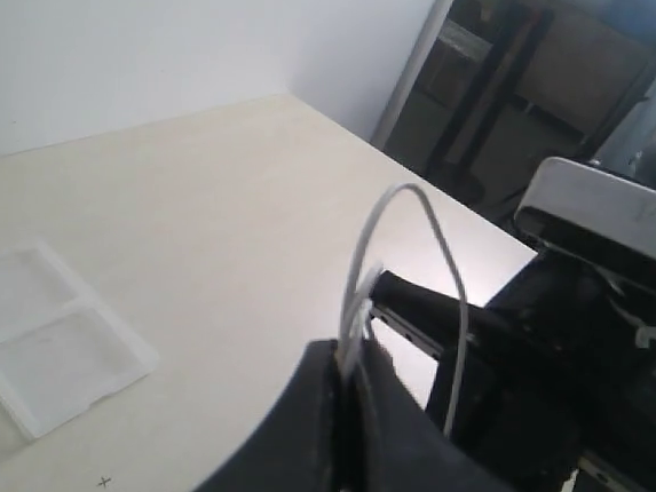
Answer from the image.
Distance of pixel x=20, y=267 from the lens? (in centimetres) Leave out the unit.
54.2
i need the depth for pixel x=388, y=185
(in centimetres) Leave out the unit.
92.8
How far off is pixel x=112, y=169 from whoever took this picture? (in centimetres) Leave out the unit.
70.5
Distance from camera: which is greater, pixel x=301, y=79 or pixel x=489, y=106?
pixel x=489, y=106
